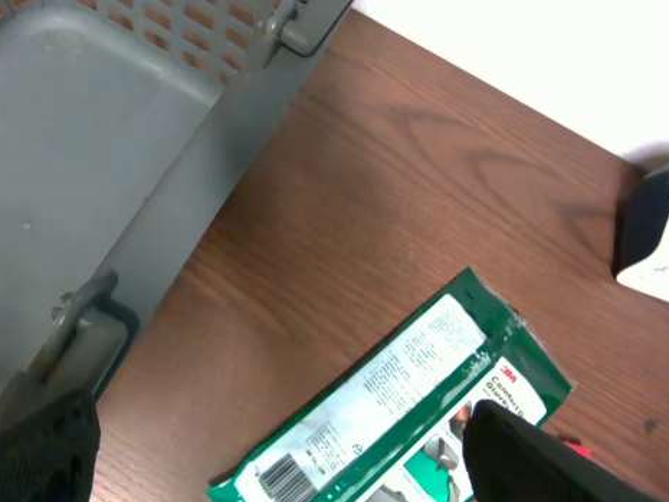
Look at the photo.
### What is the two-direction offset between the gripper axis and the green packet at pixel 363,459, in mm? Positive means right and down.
67, 222

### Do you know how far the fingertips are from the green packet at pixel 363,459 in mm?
295

